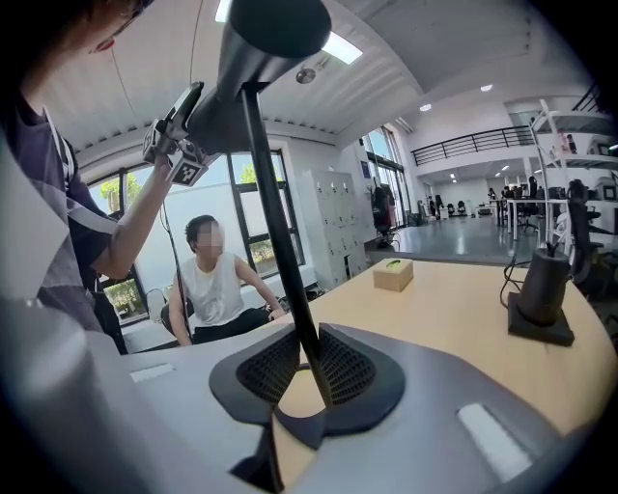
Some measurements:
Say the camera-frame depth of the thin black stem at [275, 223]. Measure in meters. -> 0.09
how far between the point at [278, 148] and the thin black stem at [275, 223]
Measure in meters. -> 2.85
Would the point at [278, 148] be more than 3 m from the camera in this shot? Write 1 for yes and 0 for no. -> 0
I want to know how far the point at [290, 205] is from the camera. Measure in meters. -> 2.49
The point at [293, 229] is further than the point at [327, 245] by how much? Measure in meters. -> 0.54
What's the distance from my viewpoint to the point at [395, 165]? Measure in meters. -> 4.49
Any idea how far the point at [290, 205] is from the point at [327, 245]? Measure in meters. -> 1.05
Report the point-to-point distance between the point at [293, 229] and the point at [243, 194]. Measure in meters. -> 1.01
